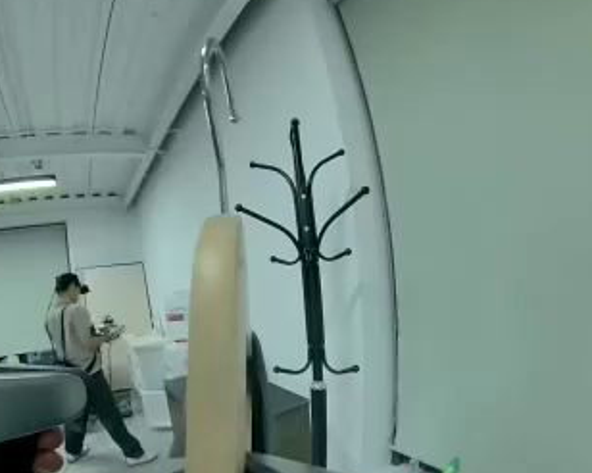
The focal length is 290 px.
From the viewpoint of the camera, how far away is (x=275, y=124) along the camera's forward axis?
1398mm

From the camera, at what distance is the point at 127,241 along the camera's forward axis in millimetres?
3889

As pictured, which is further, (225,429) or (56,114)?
(56,114)

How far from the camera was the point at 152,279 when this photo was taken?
344.8 centimetres

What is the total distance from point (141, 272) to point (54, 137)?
2173mm

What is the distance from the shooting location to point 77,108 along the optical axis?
1.970m

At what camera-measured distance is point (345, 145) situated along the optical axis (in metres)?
1.109

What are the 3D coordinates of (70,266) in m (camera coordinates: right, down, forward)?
(-3.235, 0.291, 3.398)

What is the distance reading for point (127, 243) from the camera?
3882mm

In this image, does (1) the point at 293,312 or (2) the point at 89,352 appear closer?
(1) the point at 293,312

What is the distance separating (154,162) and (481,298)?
3242mm

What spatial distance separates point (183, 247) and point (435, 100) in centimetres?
215.4

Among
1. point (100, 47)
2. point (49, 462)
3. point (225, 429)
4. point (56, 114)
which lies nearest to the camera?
point (225, 429)

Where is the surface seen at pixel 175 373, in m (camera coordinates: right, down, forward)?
(-0.922, 1.068, 1.960)

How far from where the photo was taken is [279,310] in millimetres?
1416

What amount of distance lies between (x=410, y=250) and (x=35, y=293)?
4555 mm

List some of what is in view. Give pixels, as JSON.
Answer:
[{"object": "metal hook", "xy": [210, 100]}]

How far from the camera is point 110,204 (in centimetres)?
388.4
